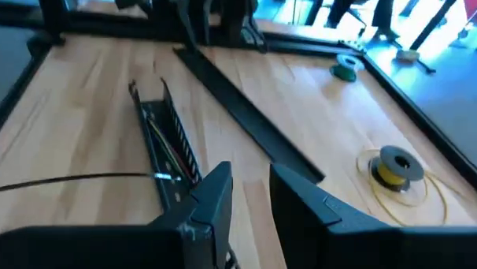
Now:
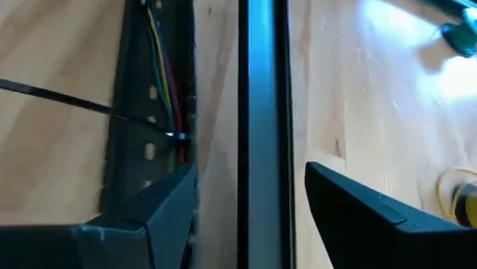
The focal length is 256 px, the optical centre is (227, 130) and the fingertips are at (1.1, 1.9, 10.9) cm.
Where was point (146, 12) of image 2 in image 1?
[149, 123]
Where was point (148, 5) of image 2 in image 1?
[148, 119]
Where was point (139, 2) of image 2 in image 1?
[144, 120]
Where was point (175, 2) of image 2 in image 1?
[160, 112]
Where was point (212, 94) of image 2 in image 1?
[201, 153]
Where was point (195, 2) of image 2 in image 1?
[174, 106]
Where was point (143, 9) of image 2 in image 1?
[147, 122]
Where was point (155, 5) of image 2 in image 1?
[153, 115]
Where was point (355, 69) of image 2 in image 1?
[282, 112]
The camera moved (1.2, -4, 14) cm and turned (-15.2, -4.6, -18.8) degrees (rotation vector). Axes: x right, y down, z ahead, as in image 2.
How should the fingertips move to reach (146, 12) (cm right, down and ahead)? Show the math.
In image 1: (149, 123)
Lens distortion: small
Corrected for the turn = (149, 123) rotated by (15.2, 4.6, 18.8) degrees = (185, 32)
Parallax in x = 185 - 146 = 39 px
Pixels from centre = 185 - 227 = -42 px
Depth = (focal length * move right - pixels from centre * move ahead) / parallax = (256 * 1.2 - (-42) * 14) / 39 = (307.2 - (-588)) / 39 = 895.2 / 39 = 23.0 cm
Right of the camera = (x - centre x) * depth / focal length = (146 - 227) * 23.0 / 256 = -7.3 cm
Down from the camera = (y - centre y) * depth / focal length = (12 - 130) * 23.0 / 256 = -10.6 cm
From the fingertips = (right, down, depth) - fingertips = (-7.3, -10.6, 23.0) - (1.1, 1.9, 10.9) = (-8.4, -12.5, 12.1) cm
Between the fingers? no
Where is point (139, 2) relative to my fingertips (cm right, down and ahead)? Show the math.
In image 1: (144, 120)
Lens distortion: small
Corrected for the turn = (144, 120) rotated by (15.2, 4.6, 18.8) degrees = (181, 27)
Parallax in x = 181 - 139 = 42 px
Pixels from centre = 181 - 227 = -46 px
Depth = (focal length * move right - pixels from centre * move ahead) / parallax = (256 * 1.2 - (-46) * 14) / 42 = (307.2 - (-644)) / 42 = 951.2 / 42 = 22.6 cm
Right of the camera: about -7.9 cm
Down from the camera: about -11.4 cm
From the fingertips = (right, down, depth) - fingertips = (-7.9, -11.4, 22.6) - (1.1, 1.9, 10.9) = (-9.0, -13.3, 11.7) cm
Between the fingers? no
